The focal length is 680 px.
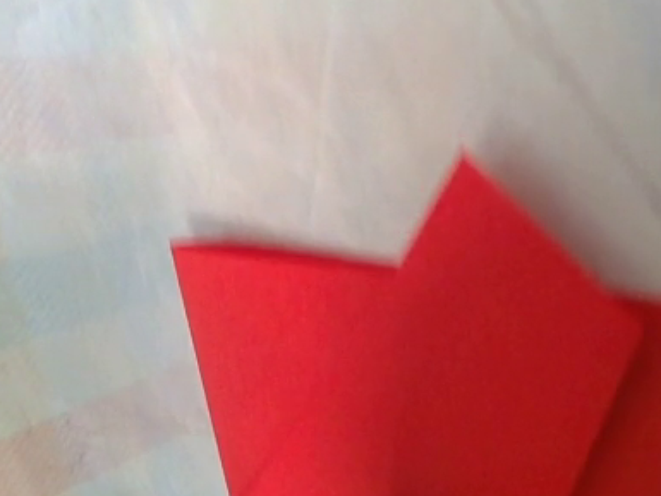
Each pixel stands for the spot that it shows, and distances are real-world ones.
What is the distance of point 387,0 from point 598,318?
3.9cm

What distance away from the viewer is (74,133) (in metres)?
0.131

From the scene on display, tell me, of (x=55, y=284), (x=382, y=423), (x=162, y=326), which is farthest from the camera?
(x=55, y=284)

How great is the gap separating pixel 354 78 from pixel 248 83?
1.9 centimetres

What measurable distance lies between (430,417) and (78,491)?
0.147 metres

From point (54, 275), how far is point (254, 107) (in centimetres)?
8.8

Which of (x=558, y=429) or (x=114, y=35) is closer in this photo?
(x=558, y=429)

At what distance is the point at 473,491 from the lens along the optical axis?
7.6 centimetres

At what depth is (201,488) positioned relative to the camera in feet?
0.437

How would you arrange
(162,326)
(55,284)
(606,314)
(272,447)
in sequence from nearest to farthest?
(606,314) → (272,447) → (162,326) → (55,284)

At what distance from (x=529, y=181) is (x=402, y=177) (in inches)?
0.63

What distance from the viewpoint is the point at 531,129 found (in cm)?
6.3

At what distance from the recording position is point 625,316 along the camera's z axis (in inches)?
2.27

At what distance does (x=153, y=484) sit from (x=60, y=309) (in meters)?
0.046

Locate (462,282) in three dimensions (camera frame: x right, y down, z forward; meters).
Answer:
(0.014, 0.004, 0.071)

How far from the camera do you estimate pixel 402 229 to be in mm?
78

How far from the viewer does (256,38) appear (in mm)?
87

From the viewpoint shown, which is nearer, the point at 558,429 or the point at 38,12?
the point at 558,429

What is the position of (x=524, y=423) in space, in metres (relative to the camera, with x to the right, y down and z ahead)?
(0.020, 0.018, 0.068)

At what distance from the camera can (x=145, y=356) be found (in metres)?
0.135

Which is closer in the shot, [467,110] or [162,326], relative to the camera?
[467,110]

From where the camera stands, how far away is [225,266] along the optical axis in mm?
102

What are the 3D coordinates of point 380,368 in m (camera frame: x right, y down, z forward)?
(0.006, 0.015, 0.083)
